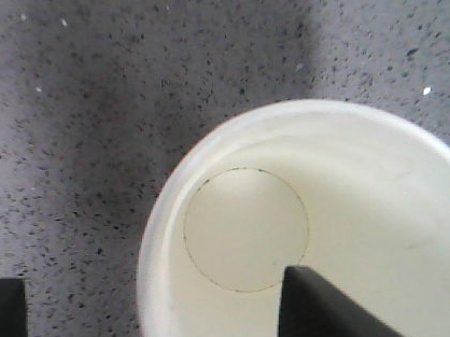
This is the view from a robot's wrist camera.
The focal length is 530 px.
Prompt: Is the cup seen at (340,190) sitting left or right of the fingertips?
Response: Right

Prompt: How far ahead, along the approach direction, is the cup seen at (340,190) from the gripper fingers?
Response: 0.068 metres

